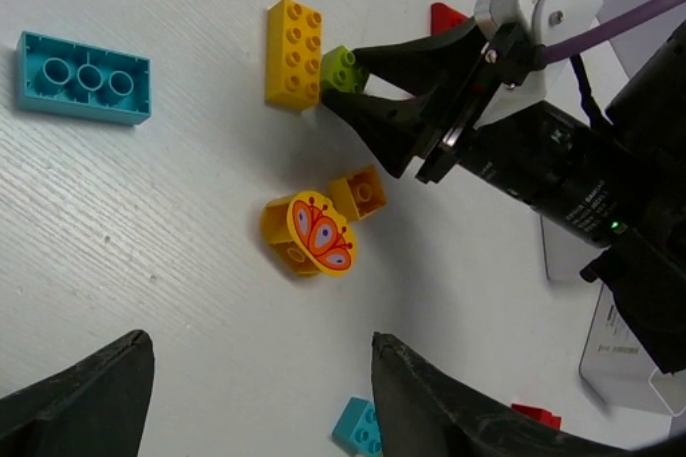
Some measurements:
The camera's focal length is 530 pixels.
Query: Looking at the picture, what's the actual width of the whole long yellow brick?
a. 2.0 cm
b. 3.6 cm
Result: b
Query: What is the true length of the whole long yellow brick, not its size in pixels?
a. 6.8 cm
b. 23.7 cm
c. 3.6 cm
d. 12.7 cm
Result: a
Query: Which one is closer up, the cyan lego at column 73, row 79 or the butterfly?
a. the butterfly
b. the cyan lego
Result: b
